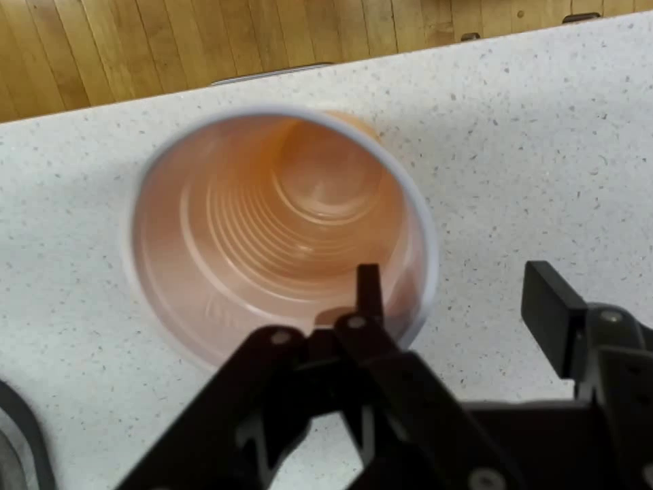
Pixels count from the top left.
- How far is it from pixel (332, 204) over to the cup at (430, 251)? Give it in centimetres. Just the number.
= 13
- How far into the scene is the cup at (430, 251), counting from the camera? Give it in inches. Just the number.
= 5
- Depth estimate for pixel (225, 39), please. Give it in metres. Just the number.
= 1.07
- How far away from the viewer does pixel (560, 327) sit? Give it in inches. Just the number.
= 5
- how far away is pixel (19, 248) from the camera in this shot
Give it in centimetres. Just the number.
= 30
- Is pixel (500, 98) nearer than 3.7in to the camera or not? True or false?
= false
